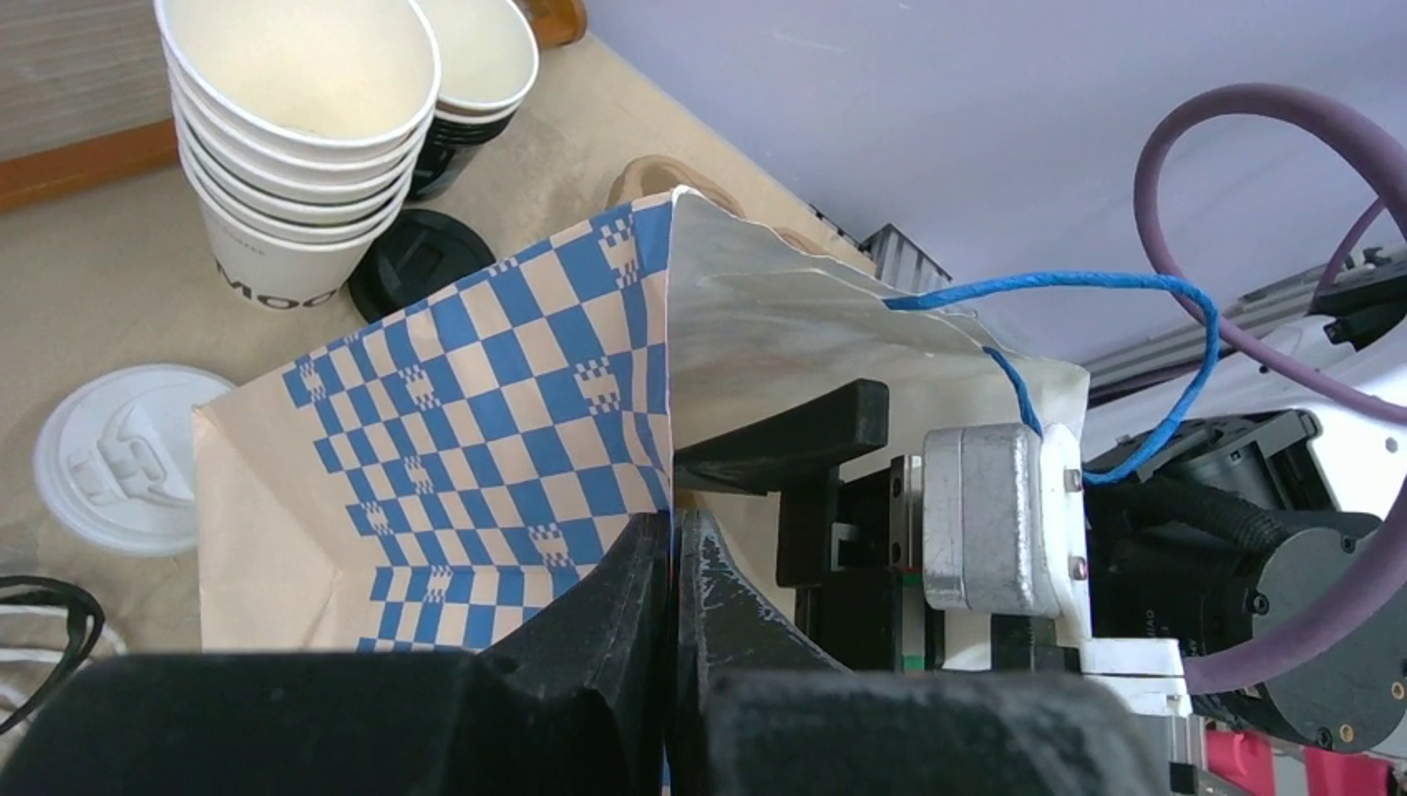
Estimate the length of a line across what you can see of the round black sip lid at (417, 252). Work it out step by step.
Actual span ≈ 7.9 cm
Edges: (349, 286), (468, 227)
Span in pixels = √((468 - 349)² + (286 - 227)²) = 133 px
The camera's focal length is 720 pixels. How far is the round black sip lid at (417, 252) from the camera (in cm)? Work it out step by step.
Depth = focal length · actual span / span in pixels = 720 · 7.9 / 133 = 42.8 cm
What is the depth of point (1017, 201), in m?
0.66
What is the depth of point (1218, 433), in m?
0.28
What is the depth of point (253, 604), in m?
0.30
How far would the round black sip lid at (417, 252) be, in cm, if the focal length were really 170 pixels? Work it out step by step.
Depth = focal length · actual span / span in pixels = 170 · 7.9 / 133 = 10.1 cm
